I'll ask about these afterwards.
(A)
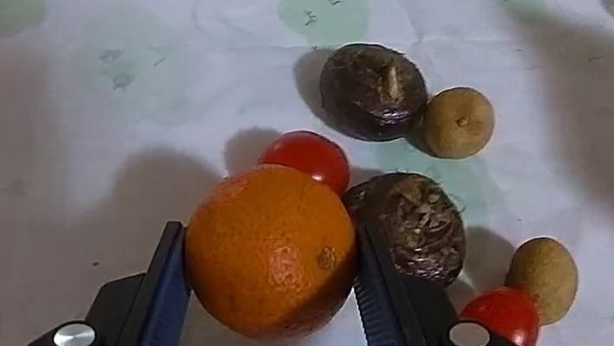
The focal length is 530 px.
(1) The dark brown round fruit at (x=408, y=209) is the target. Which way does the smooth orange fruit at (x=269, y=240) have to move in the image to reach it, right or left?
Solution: right
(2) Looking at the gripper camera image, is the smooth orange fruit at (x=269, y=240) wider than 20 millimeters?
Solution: yes
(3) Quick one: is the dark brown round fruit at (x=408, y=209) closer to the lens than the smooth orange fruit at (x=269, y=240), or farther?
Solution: farther
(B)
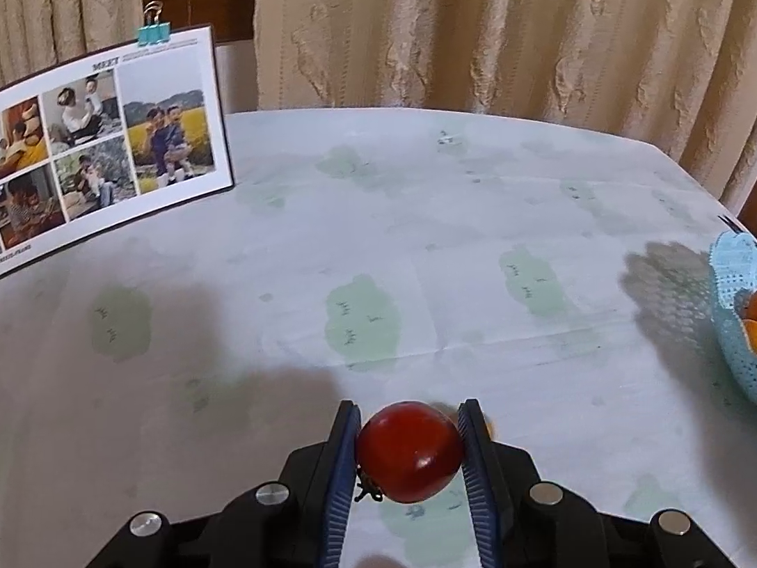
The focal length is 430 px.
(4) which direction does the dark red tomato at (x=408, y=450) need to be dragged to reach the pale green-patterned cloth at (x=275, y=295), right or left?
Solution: left
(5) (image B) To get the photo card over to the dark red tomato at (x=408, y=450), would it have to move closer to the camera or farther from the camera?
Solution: closer
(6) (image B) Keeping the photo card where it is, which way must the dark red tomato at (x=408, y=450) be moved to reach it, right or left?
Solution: left
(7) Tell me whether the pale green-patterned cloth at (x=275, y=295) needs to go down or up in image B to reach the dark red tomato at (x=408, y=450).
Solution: down
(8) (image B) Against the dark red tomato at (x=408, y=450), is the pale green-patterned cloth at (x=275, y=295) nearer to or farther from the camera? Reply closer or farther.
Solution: farther
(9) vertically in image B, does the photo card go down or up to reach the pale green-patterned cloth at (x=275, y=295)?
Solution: down
